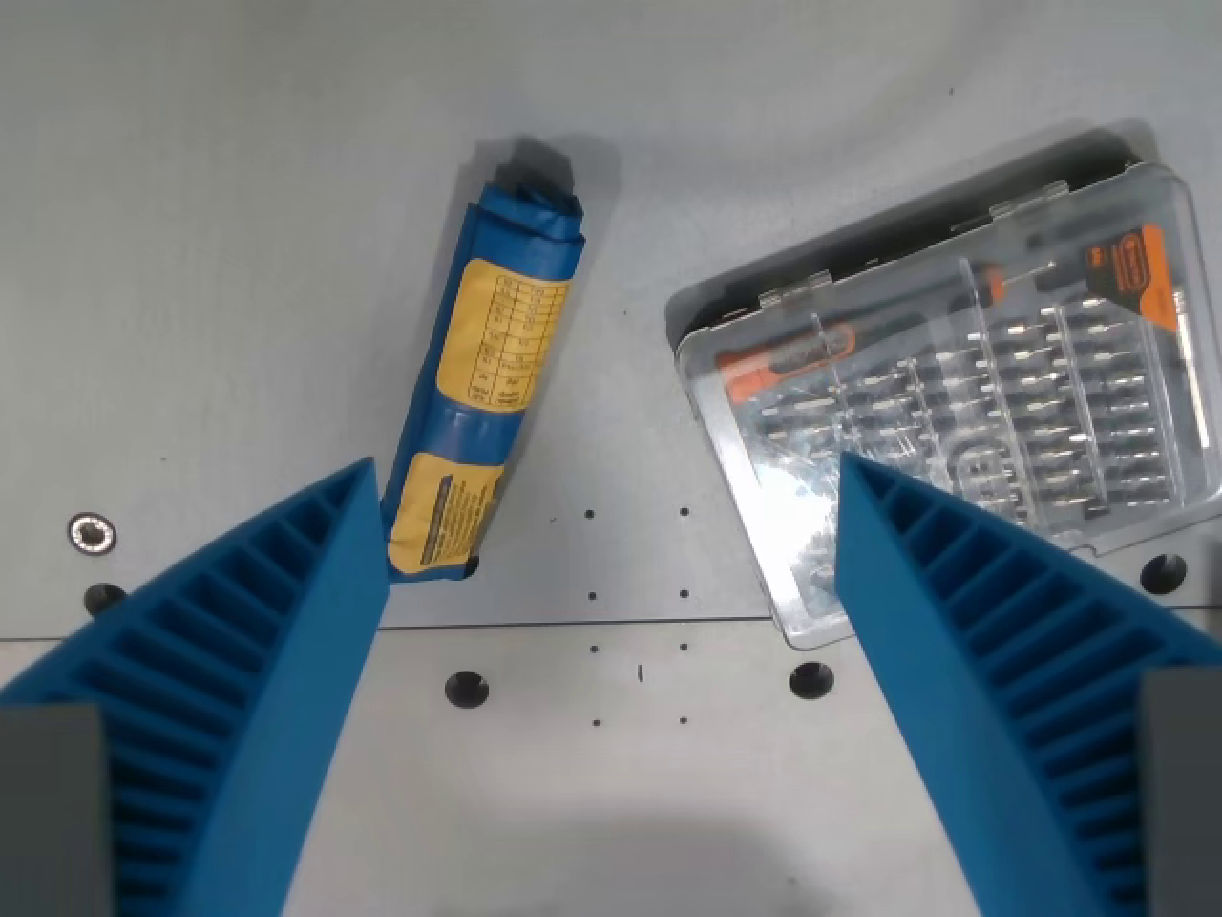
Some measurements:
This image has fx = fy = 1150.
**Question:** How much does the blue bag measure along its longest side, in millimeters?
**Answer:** I'd guess 151mm.

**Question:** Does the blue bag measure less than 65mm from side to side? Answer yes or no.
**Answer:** Yes.

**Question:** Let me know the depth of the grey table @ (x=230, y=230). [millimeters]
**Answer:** 390mm from the camera.

